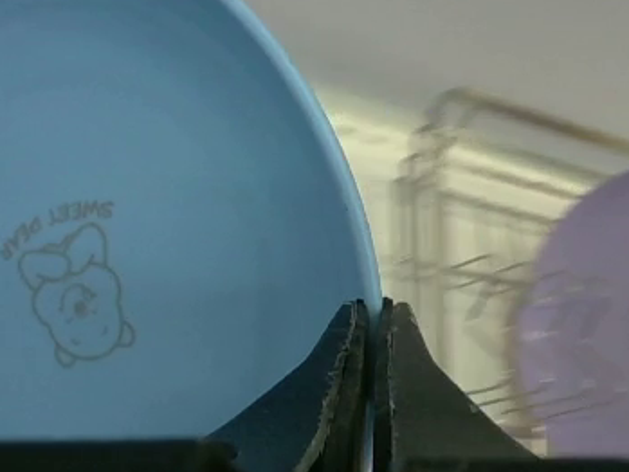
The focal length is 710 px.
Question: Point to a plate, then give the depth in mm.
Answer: <58, 197>, 170 millimeters

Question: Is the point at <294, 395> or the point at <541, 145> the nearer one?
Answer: That's the point at <294, 395>.

